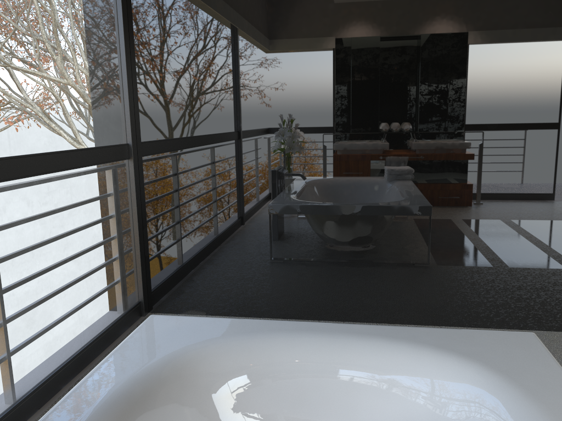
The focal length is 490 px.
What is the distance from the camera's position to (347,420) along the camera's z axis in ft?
4.92

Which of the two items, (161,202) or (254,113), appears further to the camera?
(161,202)

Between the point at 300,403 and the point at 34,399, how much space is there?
1.24 m

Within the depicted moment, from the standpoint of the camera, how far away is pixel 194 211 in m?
2.95

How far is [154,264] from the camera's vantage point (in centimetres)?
305

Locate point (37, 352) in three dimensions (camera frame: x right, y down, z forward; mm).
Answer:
(-1643, 991, 3286)

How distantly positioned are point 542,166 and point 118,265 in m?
5.11

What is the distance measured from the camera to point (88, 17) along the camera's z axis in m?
6.37

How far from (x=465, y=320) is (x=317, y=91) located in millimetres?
1556

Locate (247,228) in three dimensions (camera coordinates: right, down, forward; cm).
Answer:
(-20, 14, 291)

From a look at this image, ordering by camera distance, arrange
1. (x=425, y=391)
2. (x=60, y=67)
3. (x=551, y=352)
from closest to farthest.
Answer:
1. (x=425, y=391)
2. (x=551, y=352)
3. (x=60, y=67)

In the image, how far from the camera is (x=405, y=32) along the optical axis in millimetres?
2578

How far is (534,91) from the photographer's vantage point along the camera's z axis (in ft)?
8.30

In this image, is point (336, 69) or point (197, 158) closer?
point (336, 69)

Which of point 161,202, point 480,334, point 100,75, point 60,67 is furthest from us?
point 60,67

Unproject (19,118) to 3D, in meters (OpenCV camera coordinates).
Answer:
(-6.57, -2.19, 12.23)

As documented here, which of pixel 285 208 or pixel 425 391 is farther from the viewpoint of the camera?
pixel 285 208

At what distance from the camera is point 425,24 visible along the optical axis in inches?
101

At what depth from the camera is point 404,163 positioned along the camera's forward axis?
270 centimetres

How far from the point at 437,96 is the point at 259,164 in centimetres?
105

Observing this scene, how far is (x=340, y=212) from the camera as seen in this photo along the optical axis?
2.80m

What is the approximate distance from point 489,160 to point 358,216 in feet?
2.51

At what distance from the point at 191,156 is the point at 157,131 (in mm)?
254
